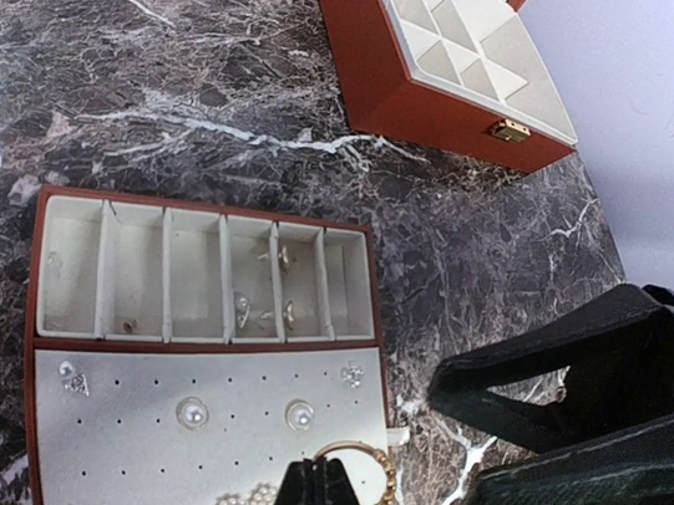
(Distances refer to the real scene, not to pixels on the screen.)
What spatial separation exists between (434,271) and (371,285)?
3.04 inches

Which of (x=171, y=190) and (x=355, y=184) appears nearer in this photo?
(x=171, y=190)

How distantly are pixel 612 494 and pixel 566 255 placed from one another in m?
0.376

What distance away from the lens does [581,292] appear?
1.294 feet

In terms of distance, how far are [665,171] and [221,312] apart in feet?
2.051

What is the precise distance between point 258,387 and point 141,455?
53 millimetres

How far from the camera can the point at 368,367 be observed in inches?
7.59

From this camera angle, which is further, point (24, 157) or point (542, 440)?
point (24, 157)

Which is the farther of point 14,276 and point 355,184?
point 355,184

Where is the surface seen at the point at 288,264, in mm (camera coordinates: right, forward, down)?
(-23, 200, 6)

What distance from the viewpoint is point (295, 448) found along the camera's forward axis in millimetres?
162

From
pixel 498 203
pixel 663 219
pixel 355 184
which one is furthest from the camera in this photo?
pixel 663 219

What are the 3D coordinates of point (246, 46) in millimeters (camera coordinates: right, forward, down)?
(-55, 242, -129)

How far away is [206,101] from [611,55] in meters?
0.603

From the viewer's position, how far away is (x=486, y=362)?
10.8 centimetres

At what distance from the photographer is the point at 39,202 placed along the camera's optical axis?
13.2cm

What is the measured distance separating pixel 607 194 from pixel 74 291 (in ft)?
2.215

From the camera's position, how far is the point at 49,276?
135mm

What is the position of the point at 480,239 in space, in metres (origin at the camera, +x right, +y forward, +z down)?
(0.109, 0.312, -0.010)

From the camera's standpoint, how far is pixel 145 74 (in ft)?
0.649

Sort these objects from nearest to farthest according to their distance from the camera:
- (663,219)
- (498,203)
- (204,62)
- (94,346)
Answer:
(94,346) < (204,62) < (498,203) < (663,219)

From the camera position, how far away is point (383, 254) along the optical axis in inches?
9.88

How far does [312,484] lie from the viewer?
7.9 centimetres
